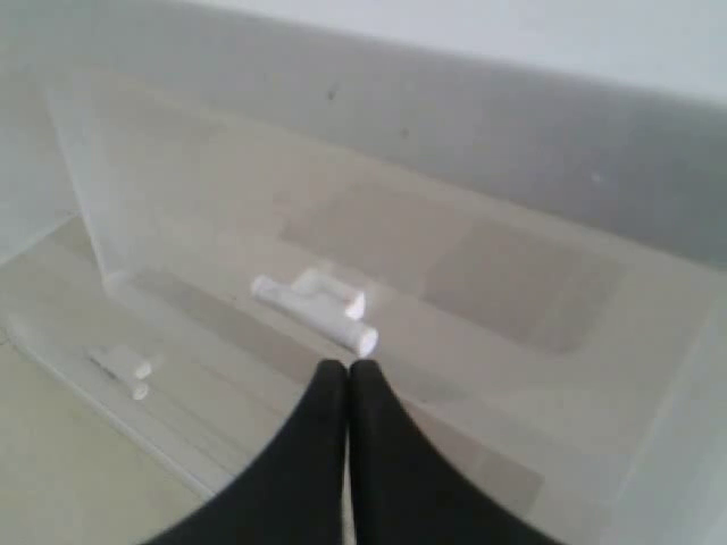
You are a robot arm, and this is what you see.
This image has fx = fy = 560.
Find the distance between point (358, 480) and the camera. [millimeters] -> The depth is 97 mm.
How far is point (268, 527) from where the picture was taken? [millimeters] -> I'd say 61 mm.
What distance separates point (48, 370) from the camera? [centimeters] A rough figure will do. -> That's 32 cm.
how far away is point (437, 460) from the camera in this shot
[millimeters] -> Roughly 80 mm.
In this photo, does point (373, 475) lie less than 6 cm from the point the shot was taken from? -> no
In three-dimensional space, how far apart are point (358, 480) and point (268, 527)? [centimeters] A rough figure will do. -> It's about 4 cm.
